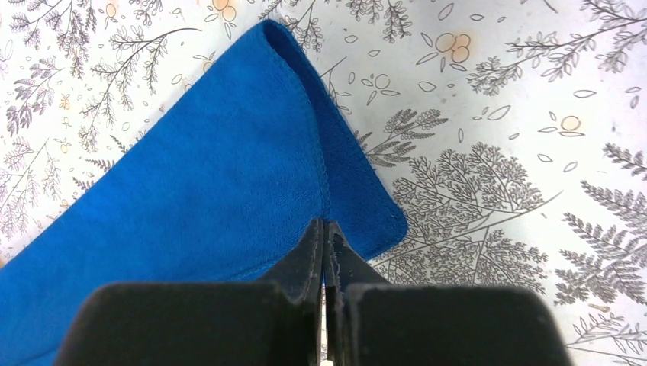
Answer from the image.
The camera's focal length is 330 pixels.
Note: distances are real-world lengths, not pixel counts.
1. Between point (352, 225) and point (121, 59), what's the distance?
~8.2 inches
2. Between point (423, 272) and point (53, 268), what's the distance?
~13.9 inches
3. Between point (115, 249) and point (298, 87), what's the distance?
~8.9 inches
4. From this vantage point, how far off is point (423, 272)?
~8.1 inches
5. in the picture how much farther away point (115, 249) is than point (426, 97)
~4.4 inches
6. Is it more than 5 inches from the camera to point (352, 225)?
Yes
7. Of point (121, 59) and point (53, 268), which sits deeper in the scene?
Point (53, 268)
